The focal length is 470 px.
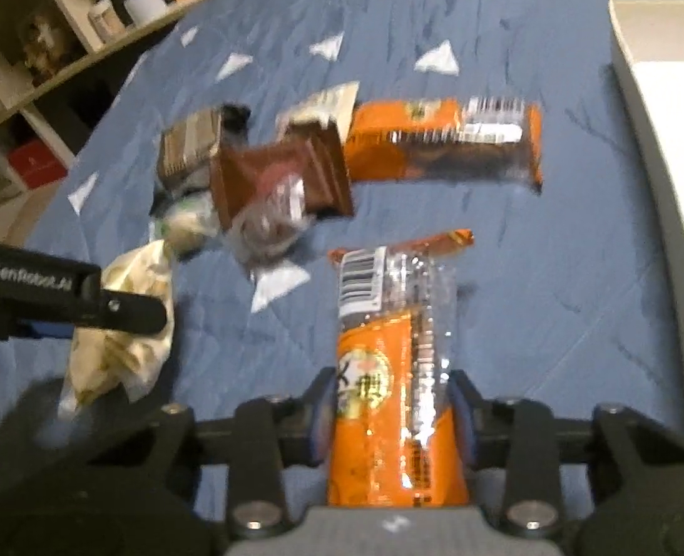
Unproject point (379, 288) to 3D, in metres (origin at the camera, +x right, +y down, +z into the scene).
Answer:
(0.012, 0.004, 0.154)

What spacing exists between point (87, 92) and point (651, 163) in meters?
1.052

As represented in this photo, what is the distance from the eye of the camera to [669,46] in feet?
0.764

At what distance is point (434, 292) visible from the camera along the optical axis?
0.149m

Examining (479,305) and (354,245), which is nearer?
(479,305)

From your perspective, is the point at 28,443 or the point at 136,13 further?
the point at 136,13

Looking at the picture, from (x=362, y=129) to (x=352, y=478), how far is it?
203 millimetres

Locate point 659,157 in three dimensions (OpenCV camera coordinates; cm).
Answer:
(13.8, -5.3, 16.4)

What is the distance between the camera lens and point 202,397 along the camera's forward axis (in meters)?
0.231

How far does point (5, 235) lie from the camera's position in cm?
112.2

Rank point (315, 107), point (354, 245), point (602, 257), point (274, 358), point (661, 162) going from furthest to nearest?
point (315, 107), point (354, 245), point (274, 358), point (602, 257), point (661, 162)

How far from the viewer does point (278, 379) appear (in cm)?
22.2

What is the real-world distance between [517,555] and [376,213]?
224 millimetres

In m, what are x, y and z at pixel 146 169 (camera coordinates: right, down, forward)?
(-0.165, -0.089, 0.359)

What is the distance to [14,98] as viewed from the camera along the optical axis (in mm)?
917

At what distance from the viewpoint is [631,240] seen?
0.639ft

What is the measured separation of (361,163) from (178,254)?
130 millimetres

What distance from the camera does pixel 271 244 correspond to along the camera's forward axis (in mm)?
247

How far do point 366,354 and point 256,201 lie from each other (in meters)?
0.147

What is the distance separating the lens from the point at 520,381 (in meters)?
0.180

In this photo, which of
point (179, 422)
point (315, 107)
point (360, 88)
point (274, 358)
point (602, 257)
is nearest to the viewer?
point (179, 422)

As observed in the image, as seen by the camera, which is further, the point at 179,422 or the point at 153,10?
the point at 153,10

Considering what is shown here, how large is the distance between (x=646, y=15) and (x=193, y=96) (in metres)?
0.381
